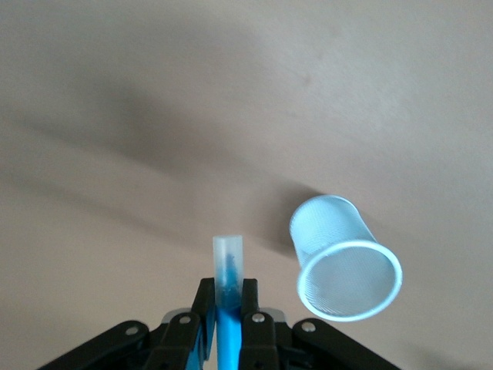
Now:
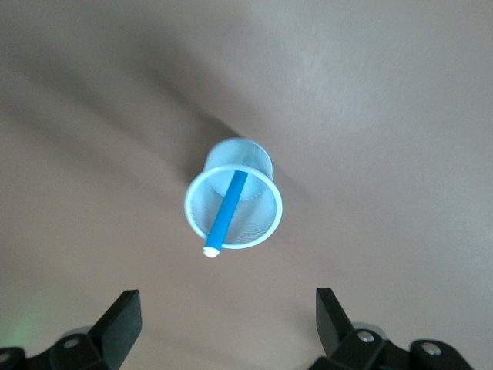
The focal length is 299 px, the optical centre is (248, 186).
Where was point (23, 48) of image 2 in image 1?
[94, 156]
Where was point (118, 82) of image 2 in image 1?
[190, 166]
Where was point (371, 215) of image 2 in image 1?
[476, 240]
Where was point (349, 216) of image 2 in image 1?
[450, 245]
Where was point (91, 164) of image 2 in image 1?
[173, 249]
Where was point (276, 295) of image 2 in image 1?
[380, 337]
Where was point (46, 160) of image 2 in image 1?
[129, 254]
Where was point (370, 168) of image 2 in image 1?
[469, 193]
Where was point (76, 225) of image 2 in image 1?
[166, 308]
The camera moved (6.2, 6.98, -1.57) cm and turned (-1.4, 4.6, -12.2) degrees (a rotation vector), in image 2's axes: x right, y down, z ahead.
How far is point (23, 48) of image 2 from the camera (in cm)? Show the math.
Match in image 1: (94, 156)
Lens distortion: small
Corrected for the turn = (94, 156) rotated by (1.4, -4.6, 12.2) degrees = (73, 111)
Parallax in y = 111 - 48 = 63 px
Pixels from centre = 111 - 186 = -75 px
Depth = (focal length × move down - pixels from centre × move ahead) / parallax = (299 × 6.98 - (-75) × (-1.57)) / 63 = (2087.02 - 117.75) / 63 = 1969.27 / 63 = 31.3 cm
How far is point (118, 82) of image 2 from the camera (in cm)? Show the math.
Match in image 1: (190, 166)
Lens distortion: small
Corrected for the turn = (190, 166) rotated by (1.4, -4.6, 12.2) degrees = (171, 144)
Parallax in y = 144 - 82 = 62 px
Pixels from centre = 144 - 186 = -42 px
Depth = (focal length × move down - pixels from centre × move ahead) / parallax = (299 × 6.98 - (-42) × (-1.57)) / 62 = (2087.02 - 65.94) / 62 = 2021.08 / 62 = 32.6 cm
